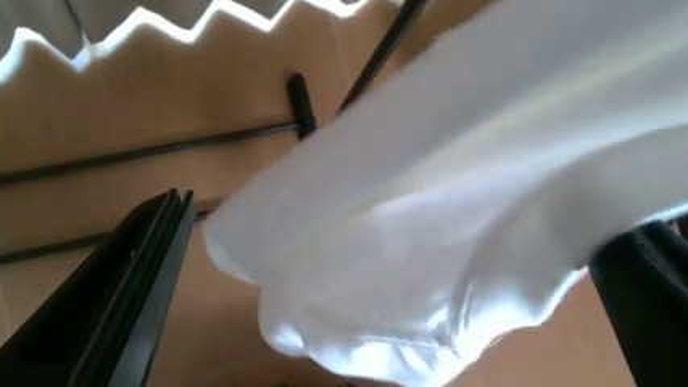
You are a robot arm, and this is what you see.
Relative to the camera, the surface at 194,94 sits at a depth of 1.214m.
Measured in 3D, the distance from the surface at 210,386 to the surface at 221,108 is 0.613m.
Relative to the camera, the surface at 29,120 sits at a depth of 1.118m.
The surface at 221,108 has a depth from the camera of 1.221m.
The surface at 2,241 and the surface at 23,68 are 0.373m apart.
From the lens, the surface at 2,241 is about 1.054m away.
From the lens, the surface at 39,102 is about 1.131m away.
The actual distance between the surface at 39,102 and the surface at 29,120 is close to 0.044m.
